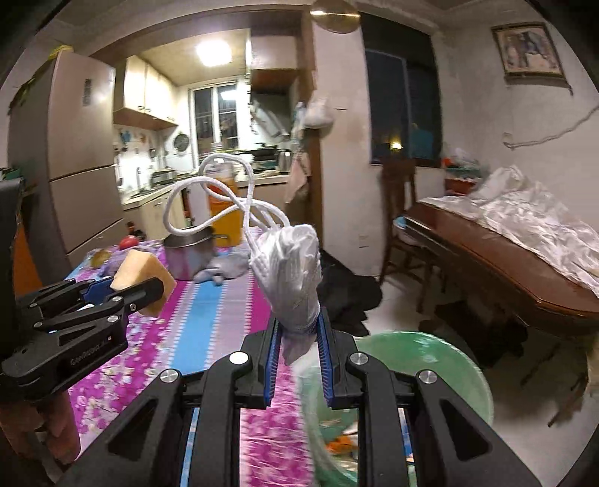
Would pixel (266,400) be more than 0.03 m from the camera in this shot? Answer yes or no.
yes
Would the green-lined trash bin seen at (430,359) be more than 0.1 m from the camera in this shot? Answer yes or no.
yes
Would the white face mask seen at (292,269) be more than 0.15 m from the camera in this shot? Answer yes or no.
no
Would pixel (312,72) be more than 0.47 m from the camera in this shot? Answer yes or no.
yes
Would pixel (395,70) be more than 3 m from the camera in this shot? Answer yes or no.
no
Would pixel (340,187) be more than 3 m from the camera in this shot? Answer yes or no.
no
depth from camera for pixel (240,81)
2.724 m
